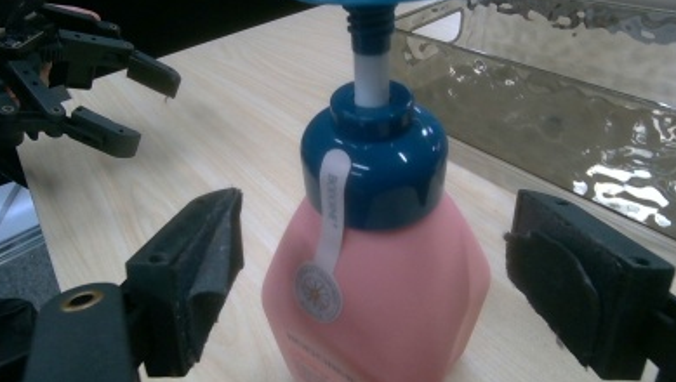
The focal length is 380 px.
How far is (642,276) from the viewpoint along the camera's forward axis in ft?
0.213

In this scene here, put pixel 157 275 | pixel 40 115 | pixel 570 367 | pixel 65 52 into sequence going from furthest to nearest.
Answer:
pixel 65 52 → pixel 40 115 → pixel 570 367 → pixel 157 275

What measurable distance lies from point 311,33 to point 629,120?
1.330 ft

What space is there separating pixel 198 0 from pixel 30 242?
0.889 metres

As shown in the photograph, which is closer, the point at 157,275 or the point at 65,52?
the point at 157,275

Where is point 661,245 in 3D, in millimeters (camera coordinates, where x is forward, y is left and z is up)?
(217, -187, -32)

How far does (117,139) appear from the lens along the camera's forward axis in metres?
0.244

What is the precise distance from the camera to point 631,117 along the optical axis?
0.644 ft

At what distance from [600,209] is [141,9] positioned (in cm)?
90.3

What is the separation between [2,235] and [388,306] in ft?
4.647

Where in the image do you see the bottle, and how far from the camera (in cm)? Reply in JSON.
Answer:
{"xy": [376, 270], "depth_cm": 9.9}

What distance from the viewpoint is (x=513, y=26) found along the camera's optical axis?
0.368 meters

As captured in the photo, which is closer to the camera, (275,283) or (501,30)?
(275,283)

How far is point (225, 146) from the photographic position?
0.326 metres

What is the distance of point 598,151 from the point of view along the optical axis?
0.721ft

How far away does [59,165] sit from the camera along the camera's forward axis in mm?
321

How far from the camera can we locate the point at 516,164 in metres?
0.268

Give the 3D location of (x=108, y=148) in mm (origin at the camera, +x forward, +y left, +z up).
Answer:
(250, 152, 28)
